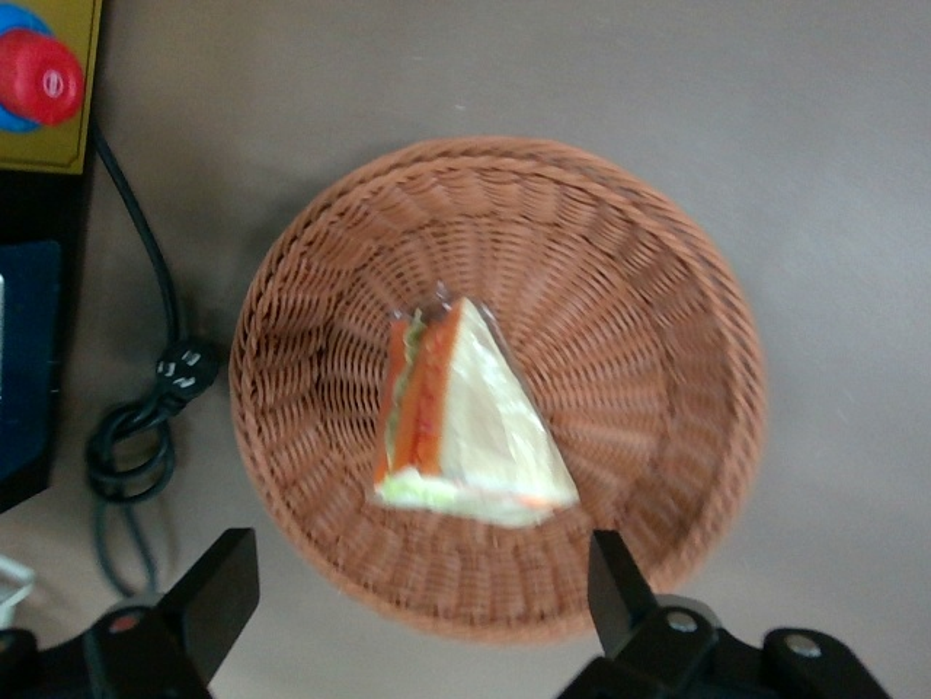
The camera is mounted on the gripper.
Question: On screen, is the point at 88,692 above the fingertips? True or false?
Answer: false

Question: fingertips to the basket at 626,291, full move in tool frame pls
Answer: 0.105 m right, 0.062 m up, 0.178 m forward

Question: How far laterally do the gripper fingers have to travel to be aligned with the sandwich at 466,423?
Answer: 0.011 m right

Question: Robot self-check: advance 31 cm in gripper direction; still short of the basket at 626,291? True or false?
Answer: false

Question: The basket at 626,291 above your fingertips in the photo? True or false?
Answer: true

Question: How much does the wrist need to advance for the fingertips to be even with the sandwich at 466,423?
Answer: 0.100 m

